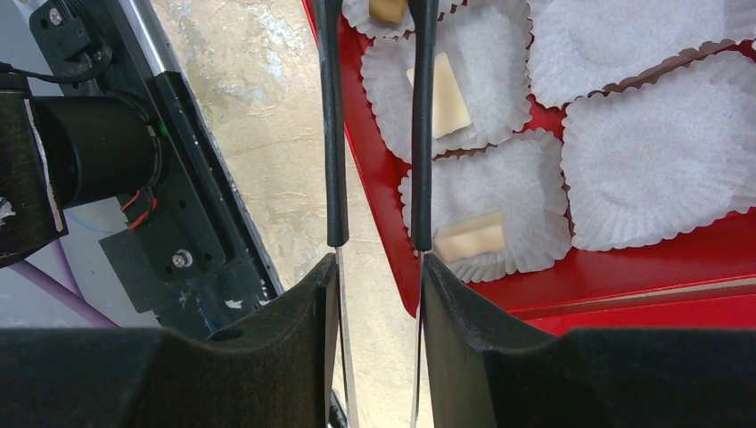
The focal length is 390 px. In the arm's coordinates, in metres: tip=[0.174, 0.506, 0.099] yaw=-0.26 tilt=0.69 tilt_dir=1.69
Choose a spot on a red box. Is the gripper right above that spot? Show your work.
Red box: at (707, 258)
Going straight down, the gripper lands at: (415, 220)
Gap right in the picture ~ 0.124 m
Gap up in the picture ~ -0.001 m
Picture right, in the arm's axes = (cos(yaw), sin(yaw)) = (cos(-0.26), sin(-0.26)) = (0.966, -0.257)
Picture up, in the arm's axes = (-sin(yaw), cos(yaw)) = (0.257, 0.966)
Move = gap right * picture right + gap up * picture up = 0.124 * (0.966, -0.257) + (-0.001) * (0.257, 0.966) = (0.120, -0.033) m
Target = tip + move = (0.174, 0.506) + (0.120, -0.033) = (0.294, 0.473) m
Length of the move = sqrt(0.120**2 + (-0.033)**2) = 0.124 m
Lined up (within 0.02 m)? 0.124 >= 0.02, so no
